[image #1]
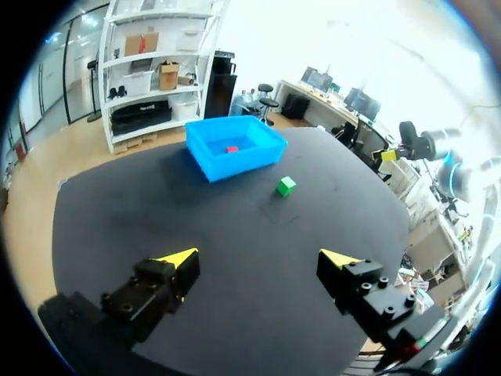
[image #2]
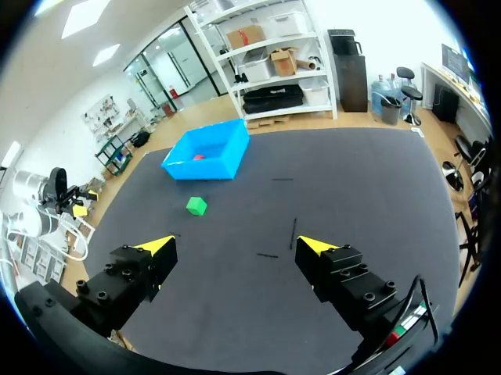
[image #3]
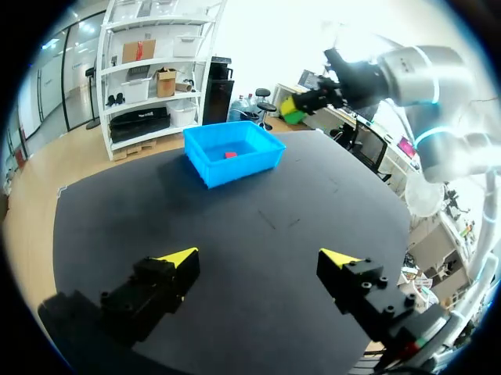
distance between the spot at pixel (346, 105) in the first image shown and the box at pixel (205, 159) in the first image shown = 2.851 metres
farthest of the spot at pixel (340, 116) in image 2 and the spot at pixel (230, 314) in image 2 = the spot at pixel (340, 116) in image 2
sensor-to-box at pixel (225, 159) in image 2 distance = 0.367 metres
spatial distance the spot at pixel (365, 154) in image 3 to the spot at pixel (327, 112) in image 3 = 1.561 metres
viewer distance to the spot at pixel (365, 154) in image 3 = 1.421 metres
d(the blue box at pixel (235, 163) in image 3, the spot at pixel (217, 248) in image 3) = 0.181 metres
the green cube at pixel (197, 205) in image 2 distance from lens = 0.352 metres
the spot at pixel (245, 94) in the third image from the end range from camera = 2.050 metres
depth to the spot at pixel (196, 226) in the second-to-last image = 0.352 metres
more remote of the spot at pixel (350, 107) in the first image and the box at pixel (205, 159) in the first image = the spot at pixel (350, 107) in the first image
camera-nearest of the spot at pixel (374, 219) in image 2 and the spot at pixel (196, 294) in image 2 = the spot at pixel (374, 219) in image 2
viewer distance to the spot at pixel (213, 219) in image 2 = 0.346 metres
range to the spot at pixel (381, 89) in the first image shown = 1.866 metres
